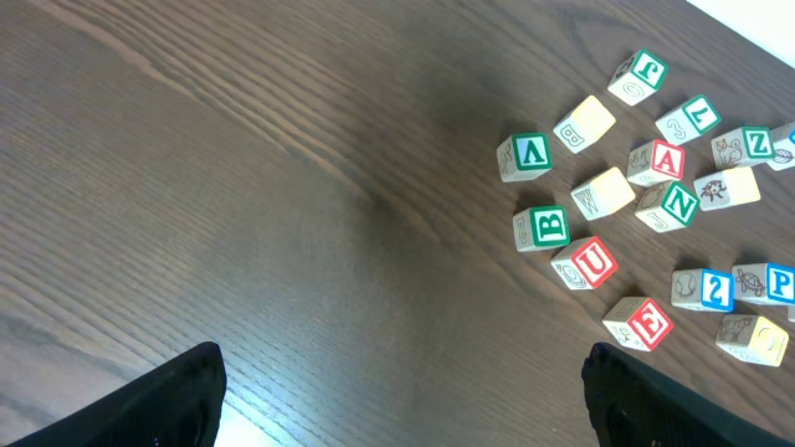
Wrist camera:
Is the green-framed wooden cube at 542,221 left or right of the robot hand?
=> Confirmed: right.
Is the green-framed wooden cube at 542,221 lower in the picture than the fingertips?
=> No.
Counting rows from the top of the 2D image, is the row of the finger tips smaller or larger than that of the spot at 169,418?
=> The row number is smaller for the finger tips.
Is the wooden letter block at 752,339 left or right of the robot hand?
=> Confirmed: right.
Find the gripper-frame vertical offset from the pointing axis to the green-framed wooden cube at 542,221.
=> Move 0.061m down.
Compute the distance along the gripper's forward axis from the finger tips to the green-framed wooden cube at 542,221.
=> Estimated 0.205m.
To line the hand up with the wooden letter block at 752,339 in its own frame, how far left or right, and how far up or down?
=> The gripper should go 0.278m right and 0.149m down.
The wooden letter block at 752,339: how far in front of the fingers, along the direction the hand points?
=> 0.173m or so.
